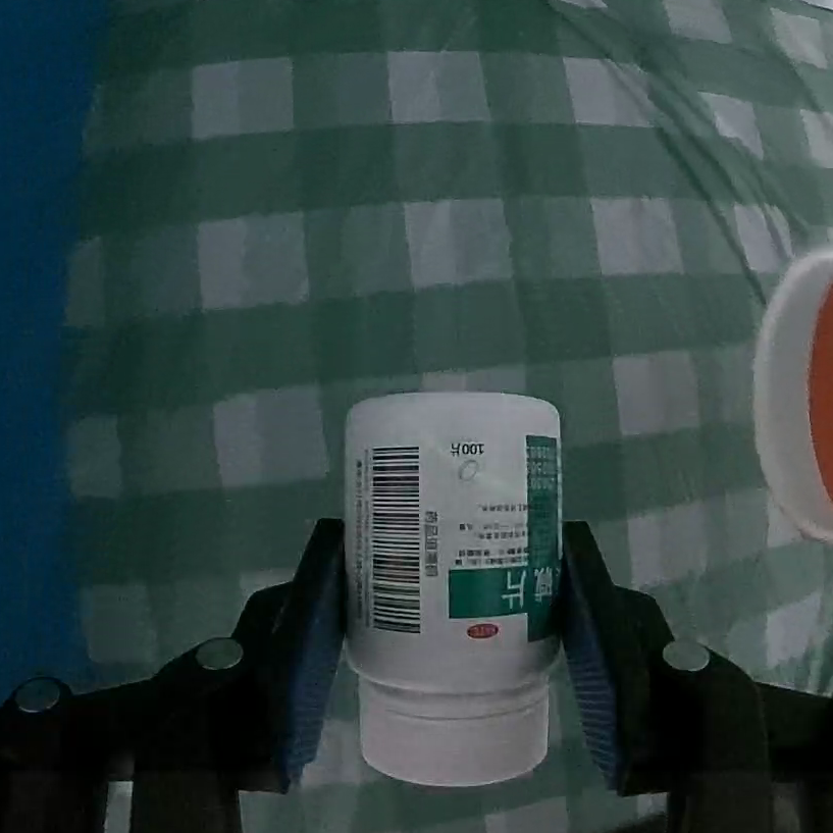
The real-world width of the white pill bottle is close to 3.5cm.
